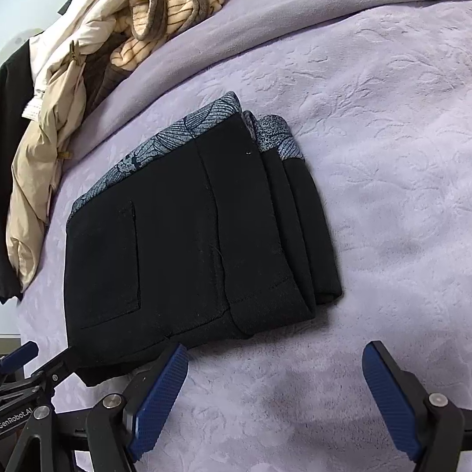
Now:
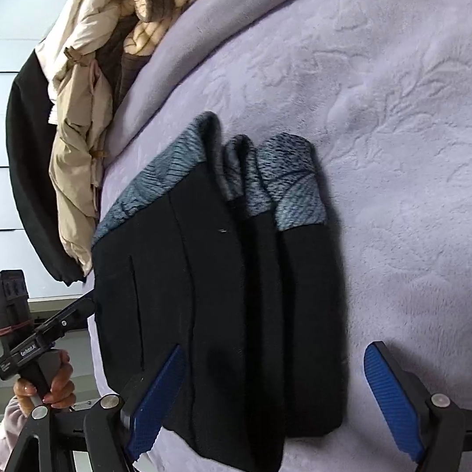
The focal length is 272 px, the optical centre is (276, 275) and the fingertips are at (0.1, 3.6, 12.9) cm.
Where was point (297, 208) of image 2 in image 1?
[290, 149]
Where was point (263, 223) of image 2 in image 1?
[272, 154]
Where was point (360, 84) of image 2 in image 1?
[320, 92]
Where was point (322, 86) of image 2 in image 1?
[296, 92]
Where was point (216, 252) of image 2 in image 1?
[242, 170]
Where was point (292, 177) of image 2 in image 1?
[284, 135]
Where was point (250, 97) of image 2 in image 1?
[245, 96]
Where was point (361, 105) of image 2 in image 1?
[322, 102]
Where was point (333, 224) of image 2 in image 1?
[308, 165]
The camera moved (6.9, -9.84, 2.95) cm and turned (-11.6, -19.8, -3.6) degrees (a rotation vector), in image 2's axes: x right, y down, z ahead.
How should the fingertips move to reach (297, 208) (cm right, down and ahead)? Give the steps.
In image 1: (290, 149)
Lens distortion: too large to triangulate
Estimated depth ~ 12.7 cm
Right of the camera = (x - centre x) * depth / focal length = (297 - 276) * 12.7 / 272 = 1.0 cm
Down from the camera = (y - centre y) * depth / focal length = (208 - 275) * 12.7 / 272 = -3.1 cm
From the fingertips = (right, down, depth) - fingertips = (1.0, -3.1, 12.7) - (0.1, 3.6, 12.9) = (0.9, -6.7, -0.2) cm
Between the fingers? no
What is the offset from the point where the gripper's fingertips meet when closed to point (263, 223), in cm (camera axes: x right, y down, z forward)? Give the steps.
In image 1: (272, 154)
Lens distortion: too large to triangulate
Estimated depth ~ 12.9 cm
Right of the camera = (x - centre x) * depth / focal length = (263 - 276) * 12.9 / 272 = -0.6 cm
Down from the camera = (y - centre y) * depth / focal length = (223 - 275) * 12.9 / 272 = -2.5 cm
From the fingertips = (right, down, depth) - fingertips = (-0.6, -2.5, 12.9) - (0.1, 3.6, 12.9) = (-0.7, -6.1, 0.0) cm
Between the fingers? no
